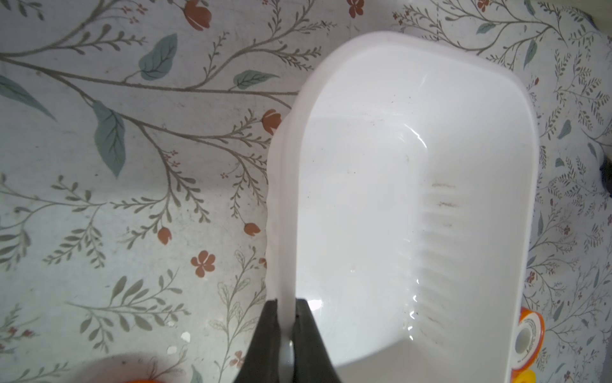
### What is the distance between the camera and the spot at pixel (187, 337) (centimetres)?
Roughly 14.8 cm

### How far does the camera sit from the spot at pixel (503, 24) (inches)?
Roughly 8.0 in

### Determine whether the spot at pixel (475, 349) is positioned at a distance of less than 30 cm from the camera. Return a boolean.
True

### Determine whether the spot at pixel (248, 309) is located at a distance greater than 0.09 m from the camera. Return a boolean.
True

